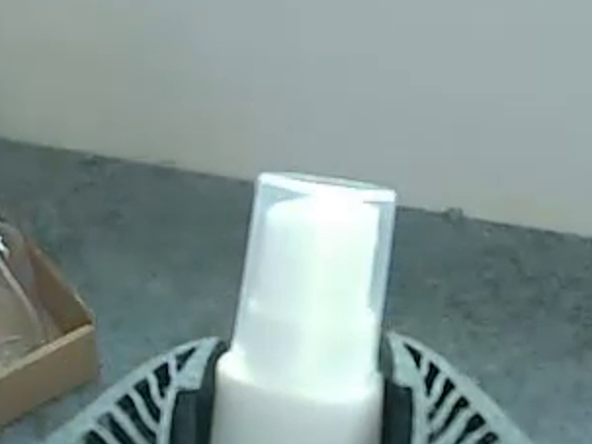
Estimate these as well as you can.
- Does the spot at pixel 465,315 appear closer to the camera than the spot at pixel 268,382 in this picture?
- no
- Who's farther from the camera here, the spot at pixel 235,268 or the spot at pixel 311,433? Tell me briefly.
- The spot at pixel 235,268 is more distant.
- Estimate how far from the lens the spot at pixel 131,245 is. Tell me briefly.
- Estimated at 56.4 centimeters.
- what depth is the spot at pixel 81,0 at
Tell me briefly.
- Close to 55.8 centimeters.
- Quick one: depth of the spot at pixel 45,155? Tell me briefly.
- Looks like 63.0 centimeters.
- So how far is the spot at pixel 311,433 from the spot at pixel 45,155? Tell me briefly.
- roughly 54.6 centimeters
